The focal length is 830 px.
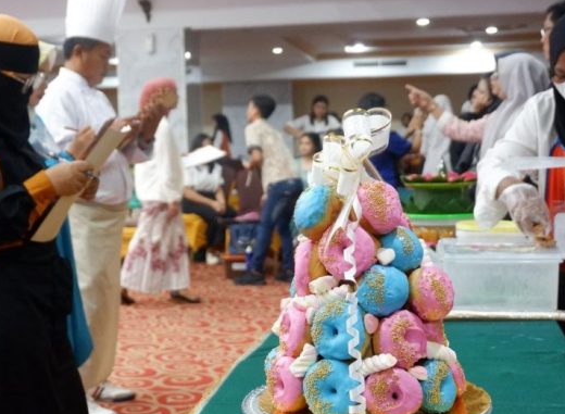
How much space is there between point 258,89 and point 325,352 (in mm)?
13955

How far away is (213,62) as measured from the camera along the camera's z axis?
1364cm

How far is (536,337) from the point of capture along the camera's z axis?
1620mm

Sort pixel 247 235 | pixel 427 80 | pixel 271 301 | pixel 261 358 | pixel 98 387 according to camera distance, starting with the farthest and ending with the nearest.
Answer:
pixel 427 80, pixel 247 235, pixel 271 301, pixel 98 387, pixel 261 358

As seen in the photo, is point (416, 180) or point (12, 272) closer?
point (12, 272)

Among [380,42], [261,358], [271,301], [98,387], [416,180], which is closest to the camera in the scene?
[261,358]

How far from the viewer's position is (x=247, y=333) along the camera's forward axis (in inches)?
179

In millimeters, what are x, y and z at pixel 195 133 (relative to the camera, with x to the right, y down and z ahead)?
(-818, -690, 7762)

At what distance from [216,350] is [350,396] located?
334 centimetres

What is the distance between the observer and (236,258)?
6588 mm

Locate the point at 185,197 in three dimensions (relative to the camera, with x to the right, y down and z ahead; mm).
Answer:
(-854, -86, 7287)

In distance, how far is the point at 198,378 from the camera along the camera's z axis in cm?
361

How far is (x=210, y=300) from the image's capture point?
221 inches

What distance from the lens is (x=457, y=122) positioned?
12.5 feet

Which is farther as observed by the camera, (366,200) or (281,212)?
(281,212)

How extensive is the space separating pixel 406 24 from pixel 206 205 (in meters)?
3.77

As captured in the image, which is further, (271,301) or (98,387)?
(271,301)

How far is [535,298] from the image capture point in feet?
5.96

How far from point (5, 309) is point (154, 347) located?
262 cm

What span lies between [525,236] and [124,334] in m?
3.04

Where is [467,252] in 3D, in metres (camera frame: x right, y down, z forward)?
(0.42, 0.10, 1.89)

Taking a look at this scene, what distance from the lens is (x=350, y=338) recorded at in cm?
88

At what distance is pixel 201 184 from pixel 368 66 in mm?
7170
